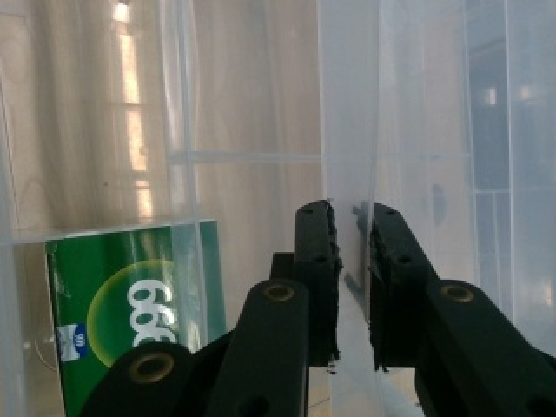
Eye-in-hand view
Could you estimate how far point (x=442, y=336) is from the camera in cm?
Answer:
6.1cm
Distance from point (x=409, y=348) to point (x=54, y=291) in cm?
Answer:
14.4cm
Which object has the greater depth, point (x=409, y=348) or point (x=285, y=190)?
Answer:
Point (x=285, y=190)
